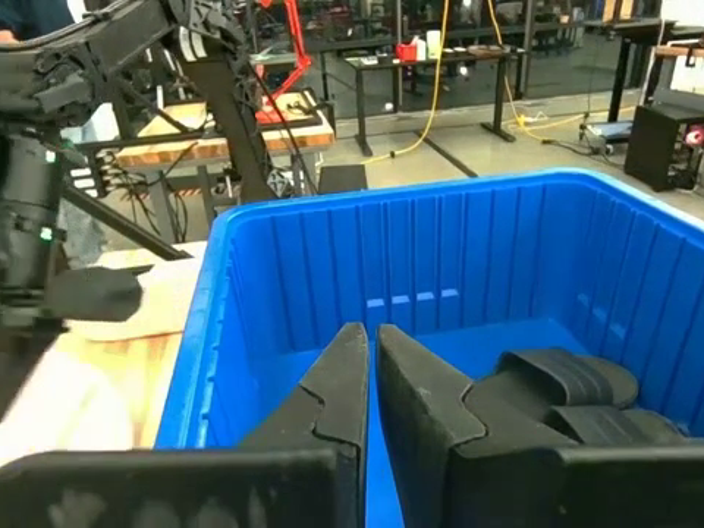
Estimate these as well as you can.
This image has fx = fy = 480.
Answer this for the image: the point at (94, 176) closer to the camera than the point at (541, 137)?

Yes.

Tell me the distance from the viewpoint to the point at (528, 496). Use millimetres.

~41 mm.

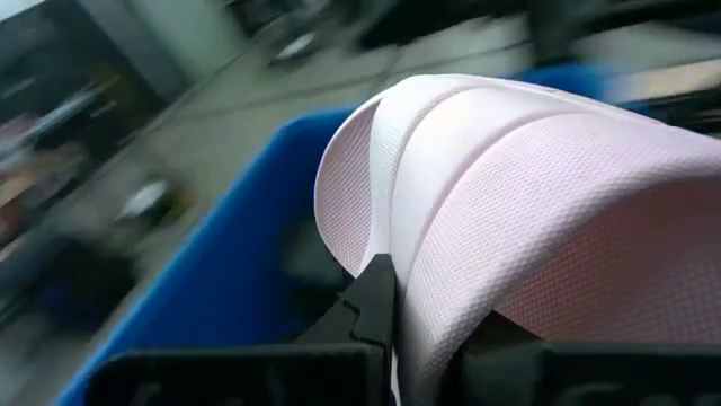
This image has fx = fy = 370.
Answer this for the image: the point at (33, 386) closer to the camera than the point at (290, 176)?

No.

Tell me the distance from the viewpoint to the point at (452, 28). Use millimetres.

~320 mm.

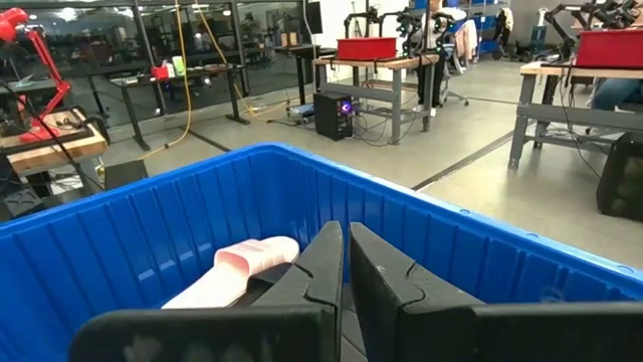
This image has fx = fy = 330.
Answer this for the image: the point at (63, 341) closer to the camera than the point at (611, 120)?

Yes.

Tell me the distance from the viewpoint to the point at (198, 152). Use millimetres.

~3729 mm.

